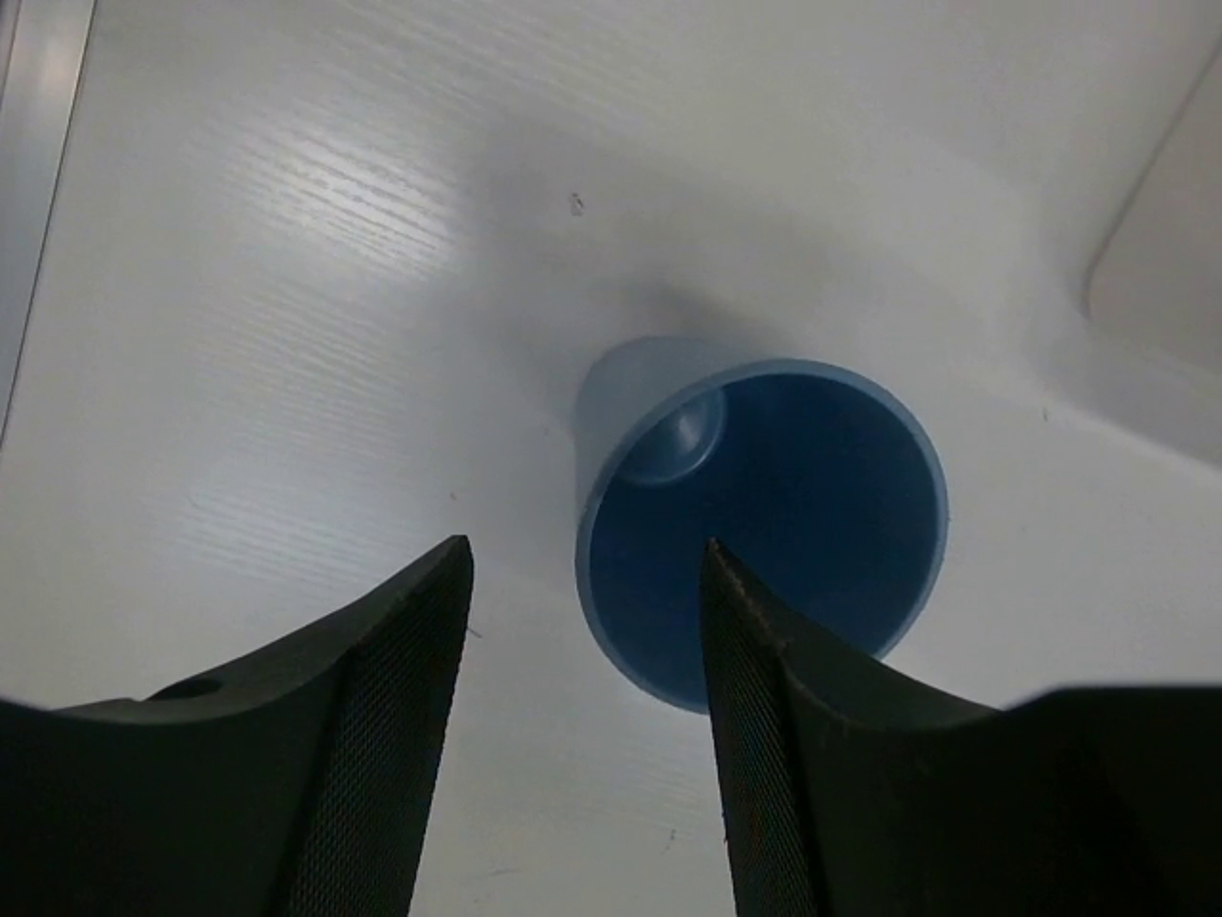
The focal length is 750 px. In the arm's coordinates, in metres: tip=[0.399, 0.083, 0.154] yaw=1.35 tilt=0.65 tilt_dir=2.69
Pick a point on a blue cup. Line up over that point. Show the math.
Blue cup: pixel (791, 459)
Going straight down, the gripper lands at: (574, 531)
Offset right in the image: about 0.081 m
Offset up in the image: about -0.006 m (measured parallel to the ground, though from here the point appears above the landing spot)
Image right, in the arm's axes = (cos(yaw), sin(yaw)) = (cos(1.35), sin(1.35)) = (0.219, 0.976)
Image up, in the arm's axes = (-sin(yaw), cos(yaw)) = (-0.976, 0.219)
Move = offset right * image right + offset up * image up = 0.081 * (0.219, 0.976) + (-0.006) * (-0.976, 0.219) = (0.024, 0.078) m
Goal = tip + move = (0.399, 0.083) + (0.024, 0.078) = (0.423, 0.161) m
Length of the move = sqrt(0.024^2 + 0.078^2) = 0.082 m
Lined up before moving (within 0.02 m)? 0.082 >= 0.02, so no
